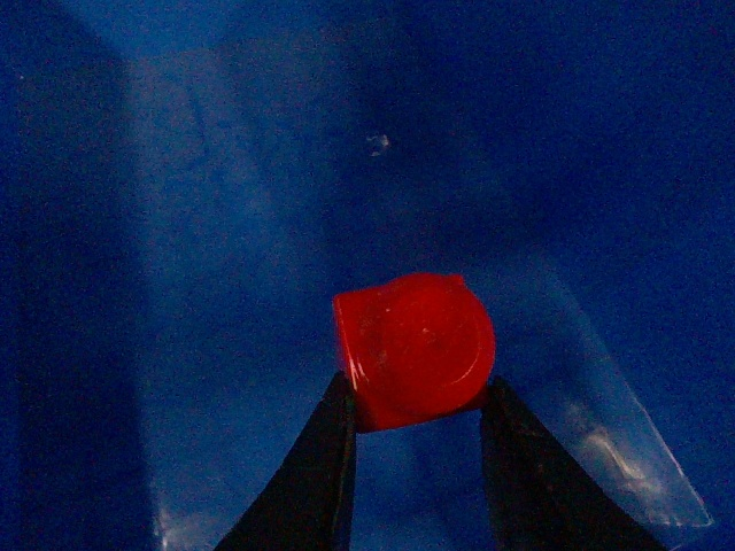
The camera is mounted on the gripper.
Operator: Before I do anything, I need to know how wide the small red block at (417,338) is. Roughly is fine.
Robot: 3 cm
